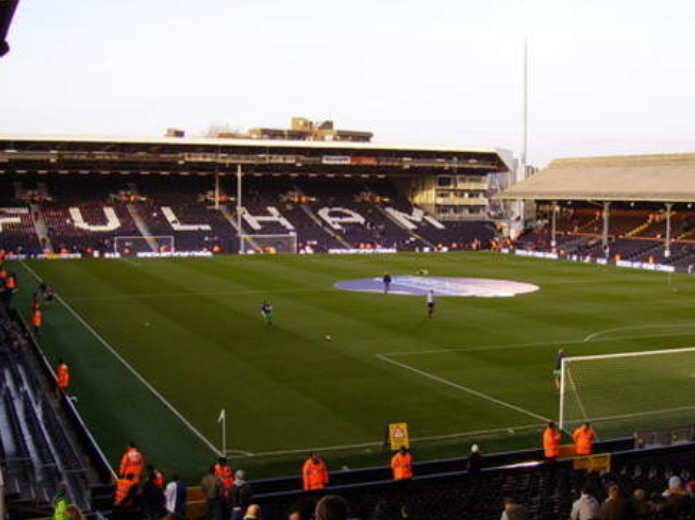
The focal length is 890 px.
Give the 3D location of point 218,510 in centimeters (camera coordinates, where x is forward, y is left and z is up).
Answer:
(1491, 213, -416)

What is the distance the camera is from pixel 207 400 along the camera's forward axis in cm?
2536

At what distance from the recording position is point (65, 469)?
18.0 m

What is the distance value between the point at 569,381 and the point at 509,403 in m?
1.97

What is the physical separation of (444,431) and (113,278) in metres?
38.4

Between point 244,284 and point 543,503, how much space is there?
4049 centimetres

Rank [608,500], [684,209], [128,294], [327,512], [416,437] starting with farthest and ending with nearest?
[684,209], [128,294], [416,437], [608,500], [327,512]

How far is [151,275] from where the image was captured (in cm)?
5840

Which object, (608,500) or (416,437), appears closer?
(608,500)

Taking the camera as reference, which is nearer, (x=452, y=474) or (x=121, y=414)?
(x=452, y=474)

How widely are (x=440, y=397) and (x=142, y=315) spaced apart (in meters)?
19.3

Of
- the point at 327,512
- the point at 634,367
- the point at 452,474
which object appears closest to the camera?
the point at 327,512

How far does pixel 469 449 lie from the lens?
2086 centimetres

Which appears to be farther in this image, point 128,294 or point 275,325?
point 128,294

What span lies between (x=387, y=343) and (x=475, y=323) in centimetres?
616

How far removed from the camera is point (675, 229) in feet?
243

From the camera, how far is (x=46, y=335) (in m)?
35.5

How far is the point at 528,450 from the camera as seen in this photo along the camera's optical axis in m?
20.2

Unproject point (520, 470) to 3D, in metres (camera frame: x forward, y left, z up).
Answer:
(18.04, -3.54, -4.31)

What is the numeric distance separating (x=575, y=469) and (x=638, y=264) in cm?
5174

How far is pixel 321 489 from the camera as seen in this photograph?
16.0 metres

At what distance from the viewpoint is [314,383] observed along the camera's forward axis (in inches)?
1079

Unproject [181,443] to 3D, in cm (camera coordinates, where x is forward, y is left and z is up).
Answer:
(2150, 395, -438)
